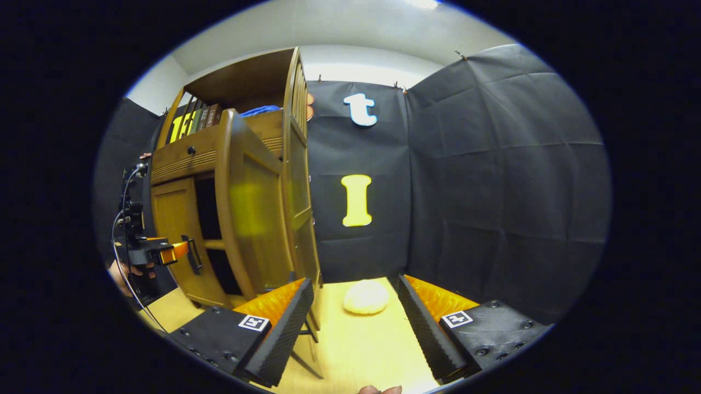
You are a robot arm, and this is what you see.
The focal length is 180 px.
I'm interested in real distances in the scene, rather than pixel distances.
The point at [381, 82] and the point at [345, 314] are 159.7 centimetres apart.
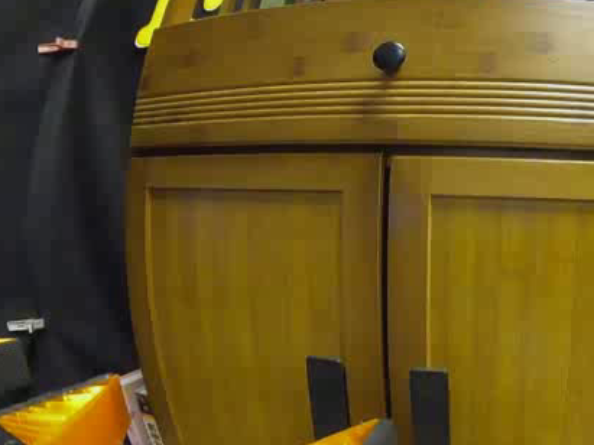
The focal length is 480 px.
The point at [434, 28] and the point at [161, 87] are 27.0 centimetres apart.
